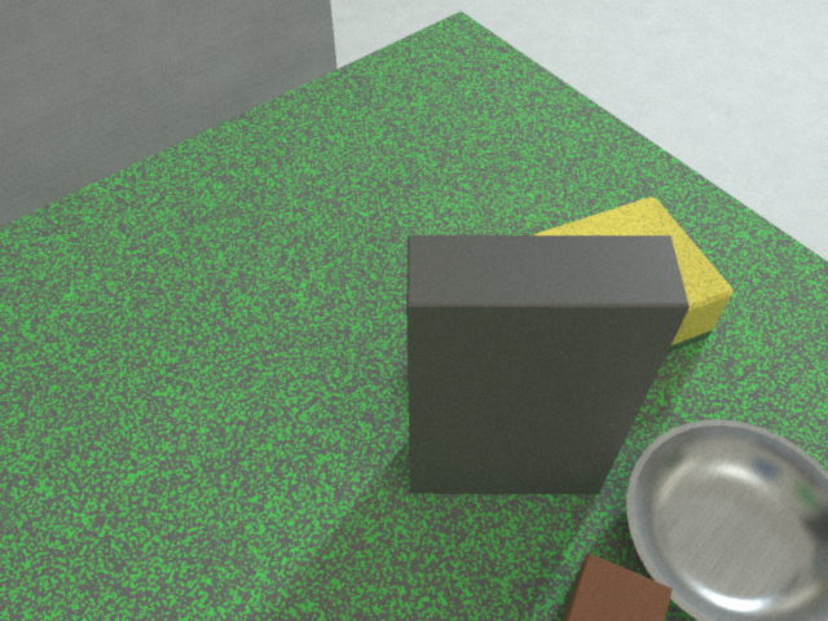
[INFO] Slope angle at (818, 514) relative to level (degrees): 46 degrees
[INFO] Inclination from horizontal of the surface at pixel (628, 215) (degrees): 0 degrees
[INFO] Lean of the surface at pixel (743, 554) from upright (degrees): 90 degrees
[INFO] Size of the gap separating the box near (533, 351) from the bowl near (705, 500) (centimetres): 0.9 cm
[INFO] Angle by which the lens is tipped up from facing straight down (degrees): 36 degrees
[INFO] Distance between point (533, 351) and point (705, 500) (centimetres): 14.9 cm
